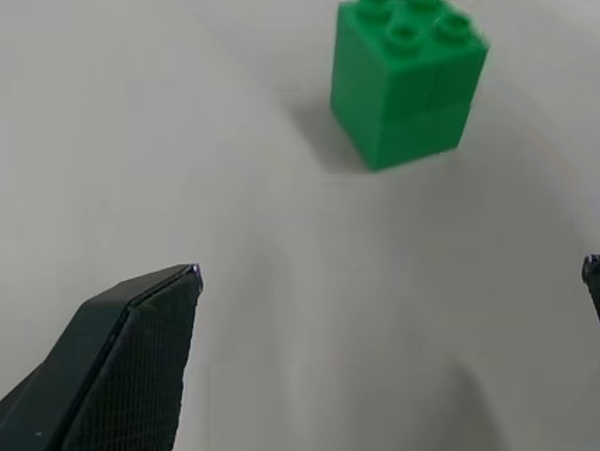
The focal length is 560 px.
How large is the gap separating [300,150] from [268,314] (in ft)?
0.195

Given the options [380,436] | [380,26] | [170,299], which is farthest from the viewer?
[380,26]

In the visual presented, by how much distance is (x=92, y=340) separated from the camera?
0.231 ft

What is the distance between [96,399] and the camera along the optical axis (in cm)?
6.3

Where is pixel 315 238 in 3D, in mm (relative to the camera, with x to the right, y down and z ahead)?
(4, 3, 152)

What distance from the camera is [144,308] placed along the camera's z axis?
0.257 feet

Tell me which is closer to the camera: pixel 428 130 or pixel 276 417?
pixel 276 417

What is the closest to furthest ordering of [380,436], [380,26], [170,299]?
1. [170,299]
2. [380,436]
3. [380,26]

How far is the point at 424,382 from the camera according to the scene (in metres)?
0.126

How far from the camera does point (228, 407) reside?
12.1 cm

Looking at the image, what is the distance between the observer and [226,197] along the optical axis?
162mm

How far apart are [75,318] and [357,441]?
68mm

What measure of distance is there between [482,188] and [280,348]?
3.15 inches

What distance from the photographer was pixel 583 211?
16.1 centimetres

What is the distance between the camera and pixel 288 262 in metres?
0.147

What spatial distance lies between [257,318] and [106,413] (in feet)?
0.235

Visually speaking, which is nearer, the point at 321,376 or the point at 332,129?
the point at 321,376

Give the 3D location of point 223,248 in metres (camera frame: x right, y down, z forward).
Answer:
(-0.020, 0.006, 0.150)

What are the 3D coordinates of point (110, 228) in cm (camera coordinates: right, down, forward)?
(-5.0, 0.1, 15.4)

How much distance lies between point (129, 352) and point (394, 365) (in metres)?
0.073

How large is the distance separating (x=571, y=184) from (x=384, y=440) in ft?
0.335

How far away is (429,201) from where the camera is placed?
0.532ft
